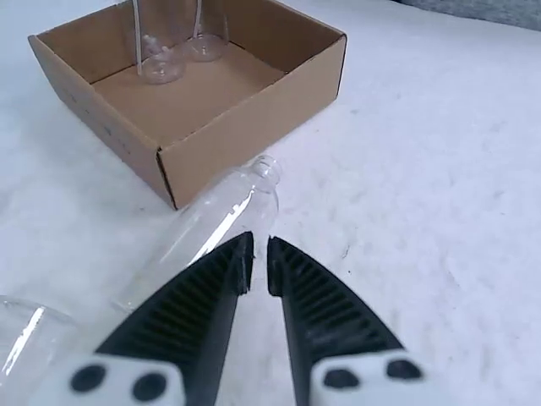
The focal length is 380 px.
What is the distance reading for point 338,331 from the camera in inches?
3.58

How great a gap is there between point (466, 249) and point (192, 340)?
17.4 cm

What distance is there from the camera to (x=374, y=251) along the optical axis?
211mm

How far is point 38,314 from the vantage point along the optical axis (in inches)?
7.44

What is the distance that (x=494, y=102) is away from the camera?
0.949ft

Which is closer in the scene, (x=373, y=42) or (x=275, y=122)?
(x=275, y=122)

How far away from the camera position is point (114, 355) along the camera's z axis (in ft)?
0.261

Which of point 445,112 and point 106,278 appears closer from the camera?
point 106,278

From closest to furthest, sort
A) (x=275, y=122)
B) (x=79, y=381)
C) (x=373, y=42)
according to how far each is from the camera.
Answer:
(x=79, y=381)
(x=275, y=122)
(x=373, y=42)

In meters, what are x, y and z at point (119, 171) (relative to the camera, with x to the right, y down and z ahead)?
(-0.104, -0.021, 0.249)

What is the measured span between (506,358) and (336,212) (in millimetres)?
109

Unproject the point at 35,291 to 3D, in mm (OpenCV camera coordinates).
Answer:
(-126, 46, 199)

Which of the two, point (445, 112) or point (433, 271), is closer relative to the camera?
point (433, 271)

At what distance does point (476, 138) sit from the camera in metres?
0.265

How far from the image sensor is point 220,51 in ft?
1.080

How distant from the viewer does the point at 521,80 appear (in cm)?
30.6

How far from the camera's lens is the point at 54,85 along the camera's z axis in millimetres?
282

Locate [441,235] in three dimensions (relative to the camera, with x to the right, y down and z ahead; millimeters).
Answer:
(93, 18, 217)

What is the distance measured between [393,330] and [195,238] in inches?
4.38

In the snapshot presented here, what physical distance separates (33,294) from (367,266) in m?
0.176

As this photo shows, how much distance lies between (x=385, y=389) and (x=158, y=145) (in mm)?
158

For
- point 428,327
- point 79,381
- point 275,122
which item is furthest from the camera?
point 275,122

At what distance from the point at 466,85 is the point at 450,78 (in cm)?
1.4
